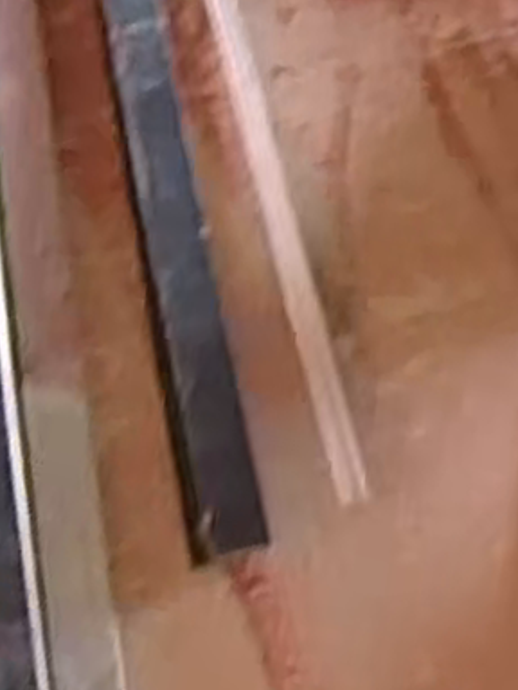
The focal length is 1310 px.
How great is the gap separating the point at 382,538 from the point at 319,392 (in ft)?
0.238

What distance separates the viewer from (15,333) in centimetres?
62.9

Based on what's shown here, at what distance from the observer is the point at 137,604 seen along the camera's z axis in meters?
0.606

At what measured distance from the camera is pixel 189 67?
0.682 meters

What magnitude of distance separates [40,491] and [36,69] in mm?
225

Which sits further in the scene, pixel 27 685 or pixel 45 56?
pixel 45 56

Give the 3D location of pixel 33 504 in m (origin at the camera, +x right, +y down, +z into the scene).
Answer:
(-0.100, 0.070, 0.607)

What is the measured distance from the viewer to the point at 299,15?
686 millimetres

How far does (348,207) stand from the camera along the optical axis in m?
0.655

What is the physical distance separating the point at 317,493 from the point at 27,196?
0.670ft

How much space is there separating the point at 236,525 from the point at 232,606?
5.1 cm

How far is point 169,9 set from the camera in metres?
0.677

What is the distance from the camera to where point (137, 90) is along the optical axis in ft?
2.107

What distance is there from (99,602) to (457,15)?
13.72 inches

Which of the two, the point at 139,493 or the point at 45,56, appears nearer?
the point at 139,493

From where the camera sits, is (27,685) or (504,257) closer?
(27,685)

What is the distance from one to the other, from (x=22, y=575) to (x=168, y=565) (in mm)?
64

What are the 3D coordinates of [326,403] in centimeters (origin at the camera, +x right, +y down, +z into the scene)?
(3.2, 2.7, 62.5)

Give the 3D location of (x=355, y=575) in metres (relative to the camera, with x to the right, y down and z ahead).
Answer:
(0.044, 0.103, 0.610)

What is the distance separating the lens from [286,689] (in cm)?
60.4

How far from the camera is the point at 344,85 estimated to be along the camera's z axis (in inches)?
26.51
